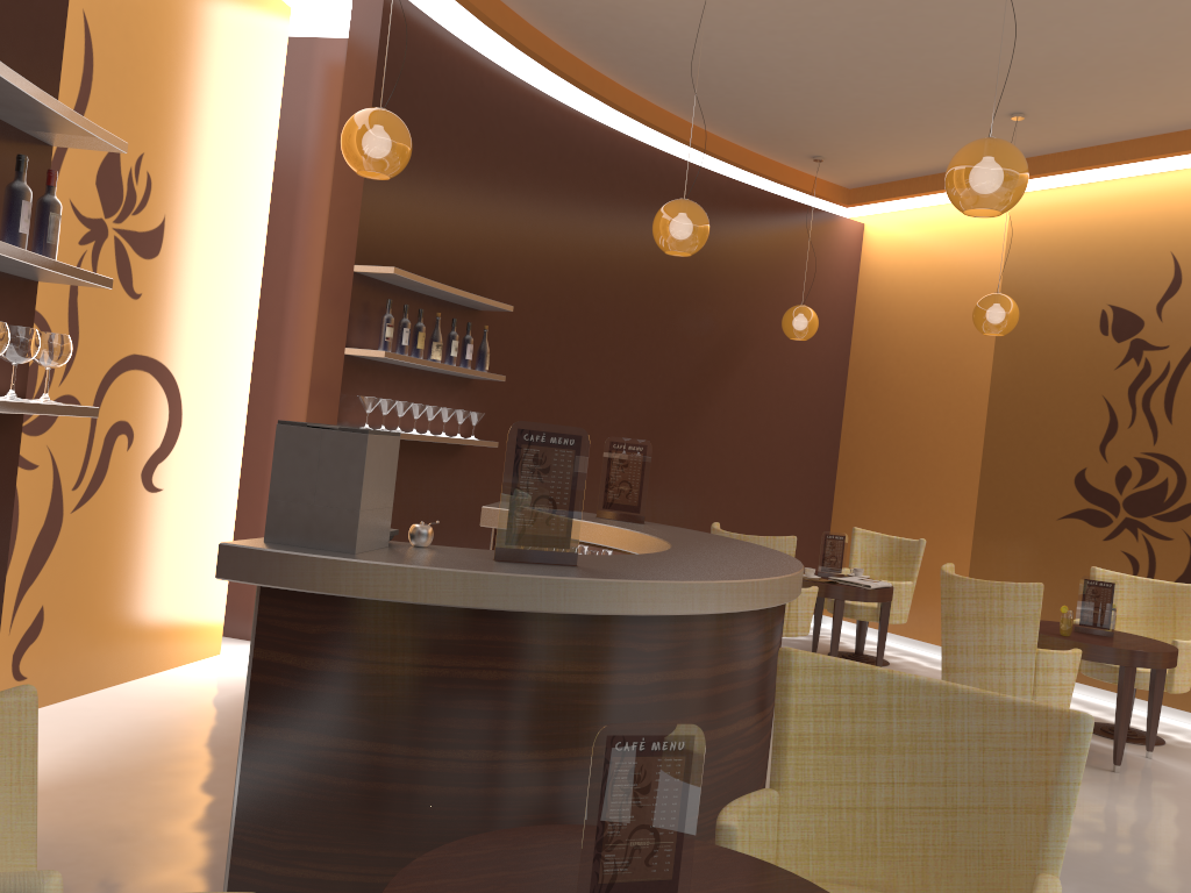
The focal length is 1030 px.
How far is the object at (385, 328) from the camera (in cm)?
562.2
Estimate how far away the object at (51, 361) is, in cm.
327.7
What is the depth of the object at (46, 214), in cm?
319.1
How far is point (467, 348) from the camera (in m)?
6.341
